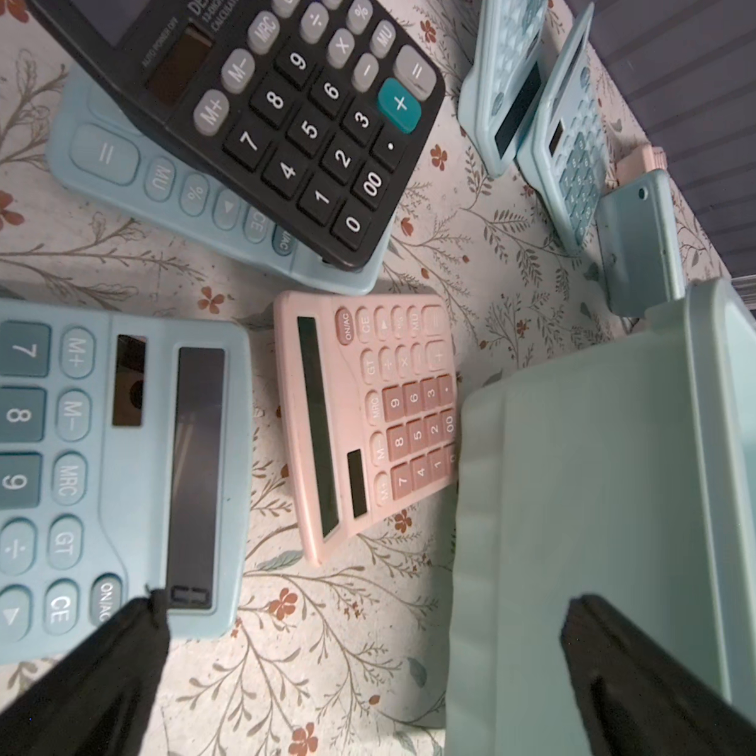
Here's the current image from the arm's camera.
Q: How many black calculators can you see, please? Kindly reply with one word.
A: One
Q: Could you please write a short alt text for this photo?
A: Several calculators lie on a floral-patterned cloth beside a pale green plastic bin.
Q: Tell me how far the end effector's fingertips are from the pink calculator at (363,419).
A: Around 14.0 cm
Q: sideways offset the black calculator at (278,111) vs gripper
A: Left by 3.3 cm
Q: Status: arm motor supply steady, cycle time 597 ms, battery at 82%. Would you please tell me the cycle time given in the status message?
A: 597 ms
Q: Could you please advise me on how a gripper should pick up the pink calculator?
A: Grip it gently by its opposite side edges, avoiding pressure on the screen and keys.
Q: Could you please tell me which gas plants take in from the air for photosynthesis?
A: Carbon dioxide
